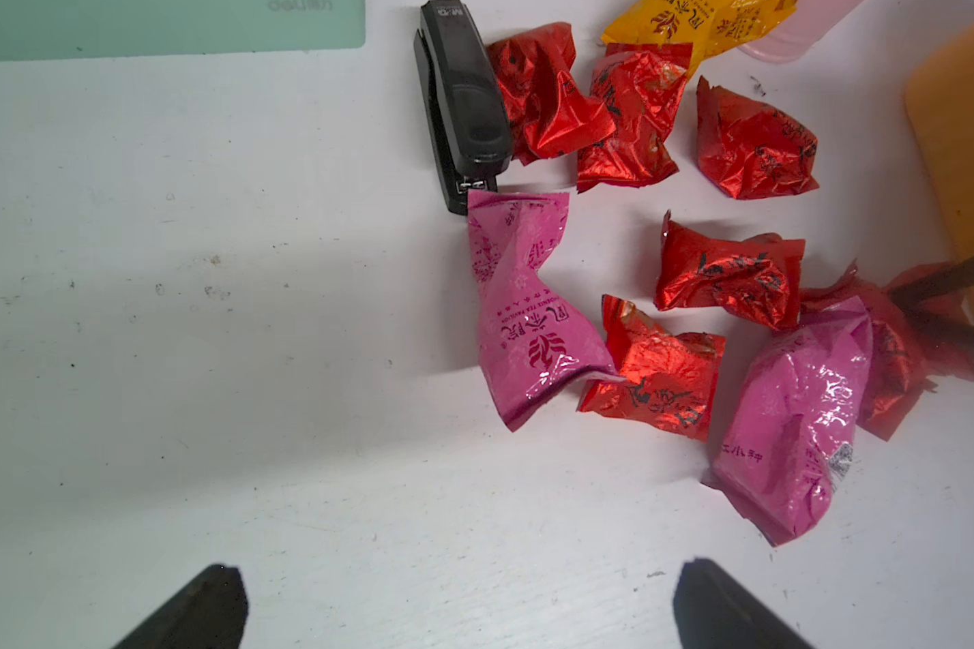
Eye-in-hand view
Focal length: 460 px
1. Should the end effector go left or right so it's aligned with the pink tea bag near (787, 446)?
The side of the gripper that the pink tea bag near (787, 446) is on is the right.
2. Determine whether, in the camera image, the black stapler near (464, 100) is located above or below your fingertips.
The black stapler near (464, 100) appears above the fingertips in the camera image.
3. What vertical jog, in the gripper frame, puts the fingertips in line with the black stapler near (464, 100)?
In the tool frame, the vertical correction needed to align with the black stapler near (464, 100) is 78 mm up.
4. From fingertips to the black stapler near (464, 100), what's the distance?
The black stapler near (464, 100) sits 200 mm from the gripper's fingertips.
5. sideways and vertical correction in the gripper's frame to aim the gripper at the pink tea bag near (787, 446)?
To center the pink tea bag near (787, 446) on the tool axis, the gripper moves 146 mm right and 53 mm down.
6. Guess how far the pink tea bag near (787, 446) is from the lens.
From the viewpoint of this photo, the pink tea bag near (787, 446) is 208 mm away.
